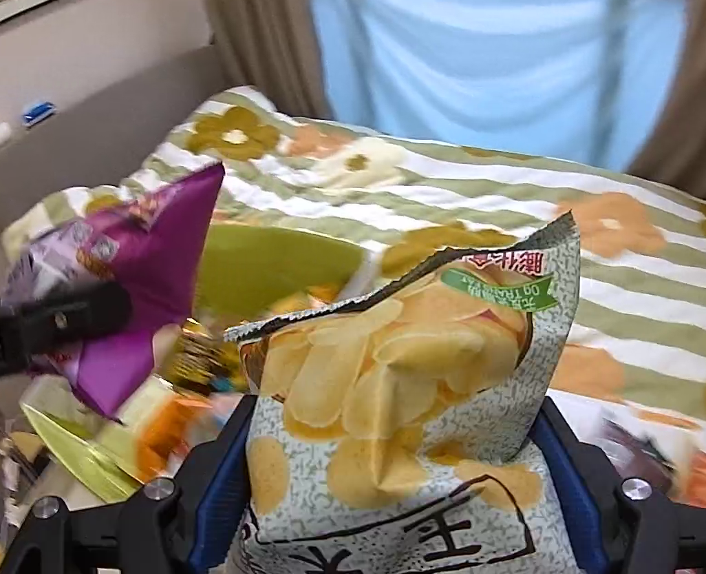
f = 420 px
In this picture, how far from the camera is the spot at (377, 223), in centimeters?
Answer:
approximately 98.3 cm
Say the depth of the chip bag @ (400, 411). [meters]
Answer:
approximately 0.080 m
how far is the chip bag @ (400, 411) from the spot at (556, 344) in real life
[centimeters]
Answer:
approximately 4.2 cm
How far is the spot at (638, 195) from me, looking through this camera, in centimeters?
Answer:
approximately 91.5 cm
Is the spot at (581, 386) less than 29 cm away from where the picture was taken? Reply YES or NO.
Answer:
NO
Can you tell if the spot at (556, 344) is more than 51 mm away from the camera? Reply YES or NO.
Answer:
YES
